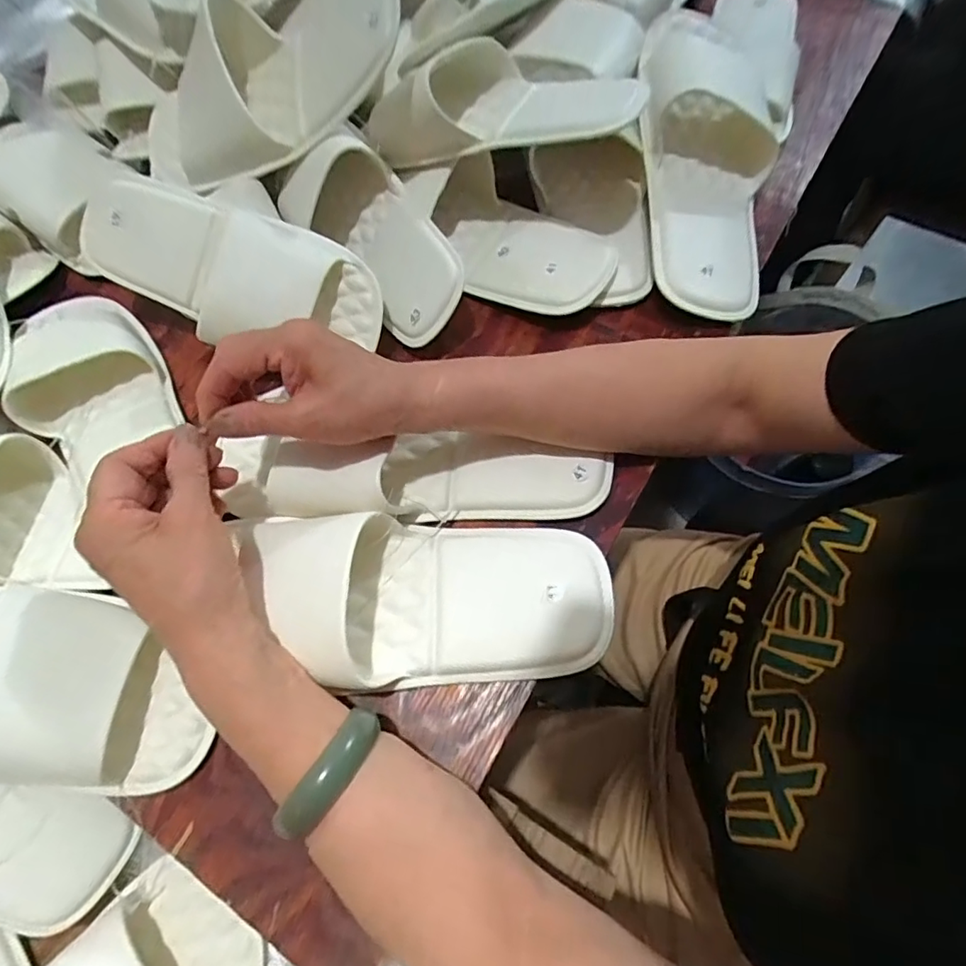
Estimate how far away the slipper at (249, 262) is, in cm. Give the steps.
Opposite edges: (79, 230), (381, 323)
Actual span across the view ≈ 23.0 cm
Span in the image = √((381 − 79)² + (323 − 230)²) = 316 px
Focal length ≈ 560 px
Distance from the camera = focal length × actual span ÷ span in the image = 560 × 23.0 ÷ 316 = 40.8 cm
